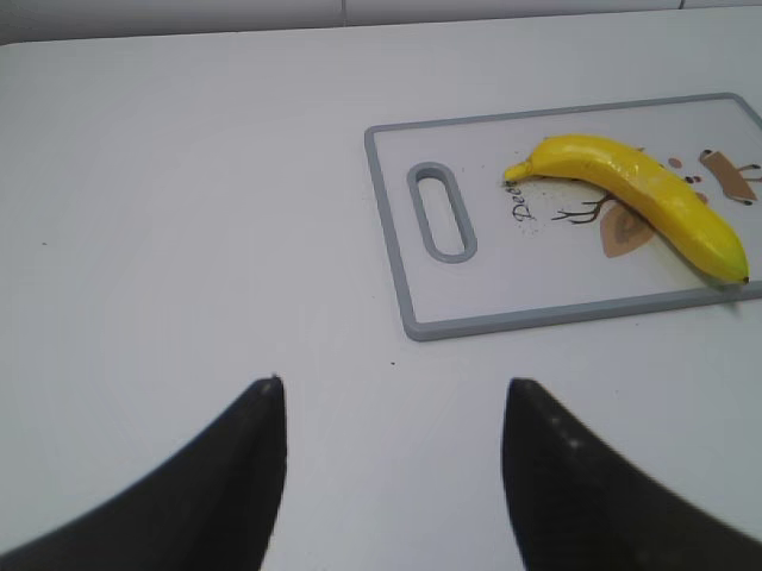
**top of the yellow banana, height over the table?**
3.8 centimetres

